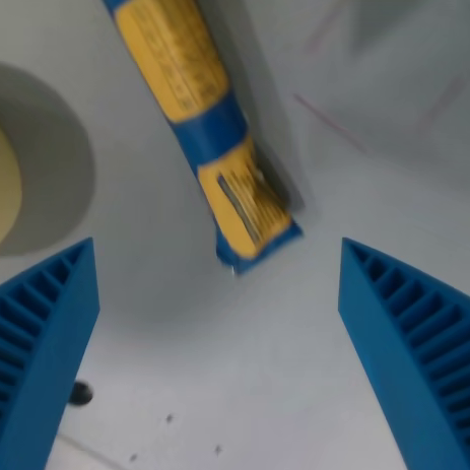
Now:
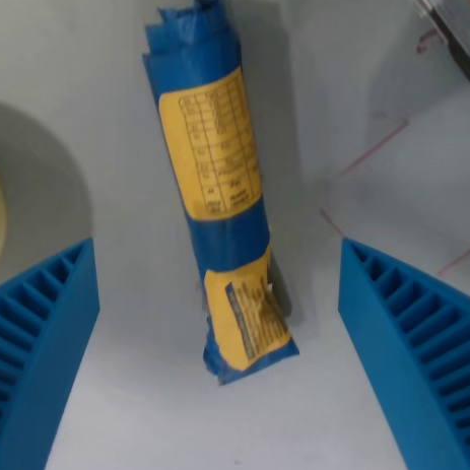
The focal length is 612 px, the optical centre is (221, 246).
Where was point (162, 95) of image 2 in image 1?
[116, 9]
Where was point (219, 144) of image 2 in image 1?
[175, 43]
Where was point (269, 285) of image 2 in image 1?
[259, 173]
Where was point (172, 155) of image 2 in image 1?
[140, 67]
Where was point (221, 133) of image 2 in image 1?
[174, 32]
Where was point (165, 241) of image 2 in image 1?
[161, 157]
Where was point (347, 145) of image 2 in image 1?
[303, 25]
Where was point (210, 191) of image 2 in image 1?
[179, 89]
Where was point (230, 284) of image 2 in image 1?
[221, 175]
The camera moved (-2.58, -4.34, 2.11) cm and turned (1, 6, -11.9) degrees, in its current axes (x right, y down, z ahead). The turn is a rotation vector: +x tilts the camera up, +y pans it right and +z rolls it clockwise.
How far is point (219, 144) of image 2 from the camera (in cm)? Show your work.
In image 1: (175, 43)
Lens distortion: small
Corrected for the turn = (175, 43) rotated by (-1, -6, 11.9) degrees = (153, 41)
Parallax in y = 41 − 144 = -103 px
Pixels from centre = 41 − 246 = -205 px
Depth = (focal length × move down − pixels from centre × move ahead) ÷ parallax = (612 × (-4.34) − (-205) × 2.11) ÷ (-103) = (-2656.08 − (-432.55)) ÷ (-103) = -2223.53 ÷ (-103) = 21.6 cm
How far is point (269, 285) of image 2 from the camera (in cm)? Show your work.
In image 1: (259, 173)
Lens distortion: small
Corrected for the turn = (259, 173) rotated by (-1, -6, 11.9) degrees = (208, 187)
Parallax in y = 187 − 285 = -98 px
Pixels from centre = 187 − 246 = -59 px
Depth = (focal length × move down − pixels from centre × move ahead) ÷ parallax = (612 × (-4.34) − (-59) × 2.11) ÷ (-98) = (-2656.08 − (-124.49)) ÷ (-98) = -2531.59 ÷ (-98) = 25.8 cm
